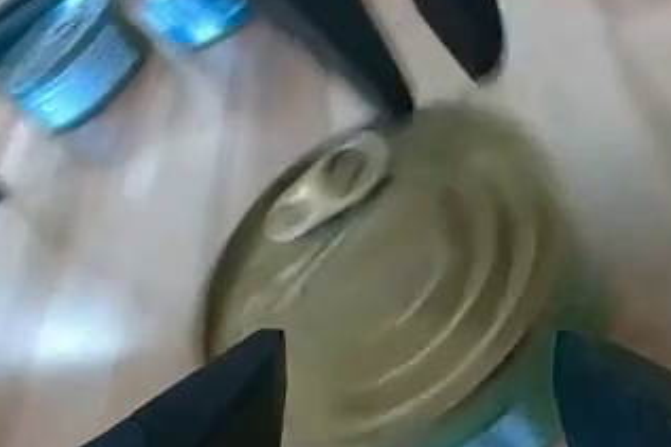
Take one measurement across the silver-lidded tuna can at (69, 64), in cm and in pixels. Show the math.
Physical size ≈ 6.6 cm
Endpoints: (24, 110), (114, 20)
Size in pixels = √((114 − 24)² + (110 − 20)²) = 127 px
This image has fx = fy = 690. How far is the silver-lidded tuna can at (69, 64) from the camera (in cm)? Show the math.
Distance from the camera = focal length × physical size / size in pixels = 690 × 6.6 / 127 = 35.9 cm
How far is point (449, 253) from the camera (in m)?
0.134
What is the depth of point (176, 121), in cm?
30.4
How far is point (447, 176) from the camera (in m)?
0.146
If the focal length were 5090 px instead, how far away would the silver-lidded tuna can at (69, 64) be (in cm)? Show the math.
Distance from the camera = focal length × physical size / size in pixels = 5090 × 6.6 / 127 = 264.5 cm
